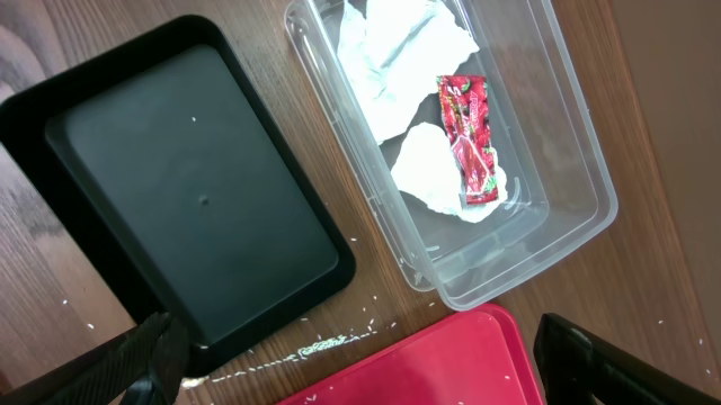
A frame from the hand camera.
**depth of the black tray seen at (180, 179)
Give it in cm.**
Somewhere near 33.8 centimeters.

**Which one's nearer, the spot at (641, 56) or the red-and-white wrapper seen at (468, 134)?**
That would be the red-and-white wrapper seen at (468, 134).

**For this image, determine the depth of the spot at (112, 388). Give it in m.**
It's about 0.069 meters away.

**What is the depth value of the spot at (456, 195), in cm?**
37.6 centimeters or so.

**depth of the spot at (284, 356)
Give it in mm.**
I'd say 372 millimeters.

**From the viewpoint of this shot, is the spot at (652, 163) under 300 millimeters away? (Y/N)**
N

